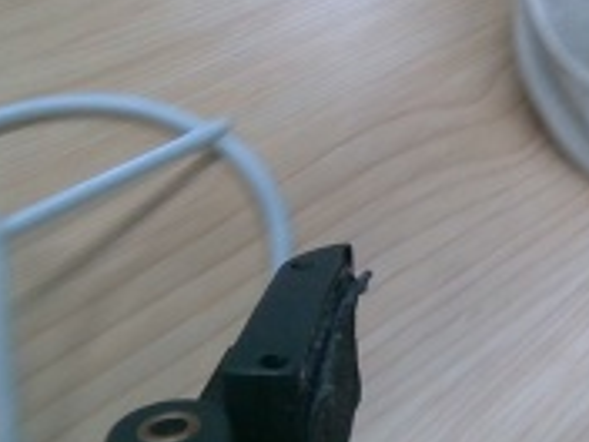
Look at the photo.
the spot at x=272, y=249 camera depth ... 209 millimetres.
far object the spot at x=587, y=175 vs the spot at x=306, y=11 ... The spot at x=306, y=11.
camera-to-spot at x=503, y=236 distance ... 207 millimetres.
the spot at x=419, y=202 range from camera ... 218 millimetres.
distance from camera to the spot at x=540, y=343 ... 185 millimetres.
the spot at x=540, y=343 distance from the spot at x=272, y=249 ... 79 millimetres.
measured depth of the spot at x=262, y=209 ... 220 millimetres.
